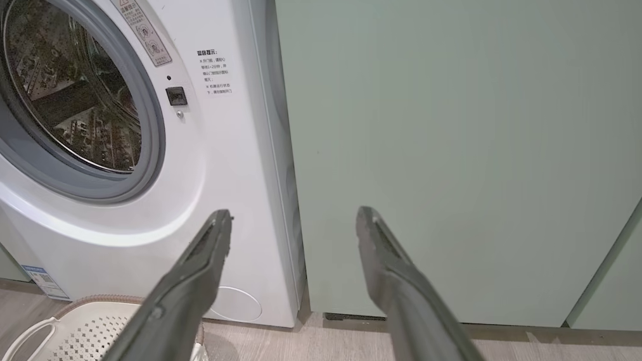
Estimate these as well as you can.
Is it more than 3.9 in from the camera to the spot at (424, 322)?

no

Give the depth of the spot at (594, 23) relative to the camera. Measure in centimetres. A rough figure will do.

28 cm

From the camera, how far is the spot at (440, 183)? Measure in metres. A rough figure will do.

0.39 m

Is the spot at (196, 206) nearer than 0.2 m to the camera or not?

no

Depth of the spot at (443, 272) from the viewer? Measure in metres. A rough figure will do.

0.48 m

